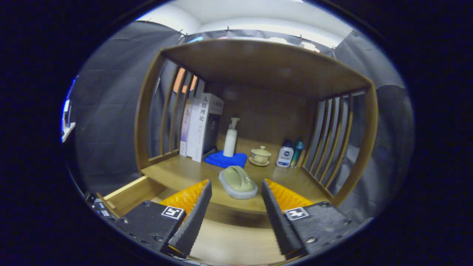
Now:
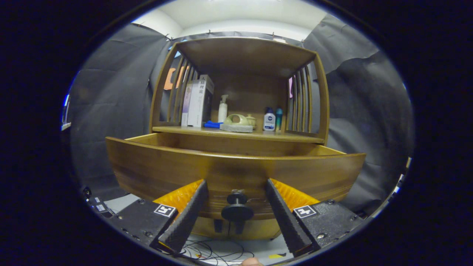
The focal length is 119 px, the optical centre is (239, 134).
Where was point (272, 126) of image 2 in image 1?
[287, 162]
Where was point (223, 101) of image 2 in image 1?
[232, 126]
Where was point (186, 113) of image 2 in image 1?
[184, 143]
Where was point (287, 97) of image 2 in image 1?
[313, 127]
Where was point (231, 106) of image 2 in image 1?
[241, 133]
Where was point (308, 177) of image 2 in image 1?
out of view
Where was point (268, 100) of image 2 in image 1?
[289, 128]
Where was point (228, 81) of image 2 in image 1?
[242, 97]
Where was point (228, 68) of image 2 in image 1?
[243, 81]
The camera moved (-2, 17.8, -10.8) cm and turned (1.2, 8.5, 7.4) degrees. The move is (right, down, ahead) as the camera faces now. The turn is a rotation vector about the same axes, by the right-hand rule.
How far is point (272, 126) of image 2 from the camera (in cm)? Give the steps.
Match in image 1: (287, 162)
Lens distortion: too large to triangulate
Depth by eye: about 60.3 cm
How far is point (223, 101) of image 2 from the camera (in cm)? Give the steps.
Match in image 1: (232, 126)
Lens distortion: too large to triangulate
Depth by eye: about 60.0 cm
